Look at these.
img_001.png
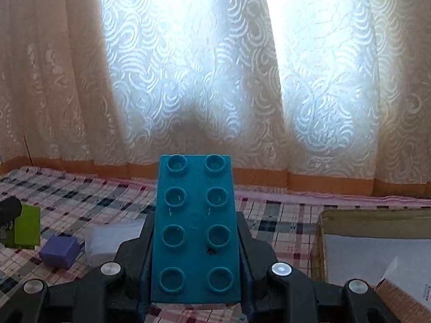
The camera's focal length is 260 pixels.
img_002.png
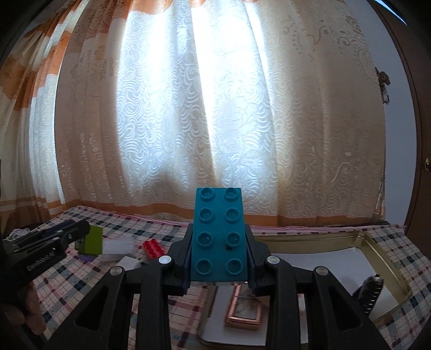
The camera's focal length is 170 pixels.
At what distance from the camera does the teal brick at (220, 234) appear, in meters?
0.093 m or so.

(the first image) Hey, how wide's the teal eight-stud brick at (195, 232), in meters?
My estimate is 0.031 m.

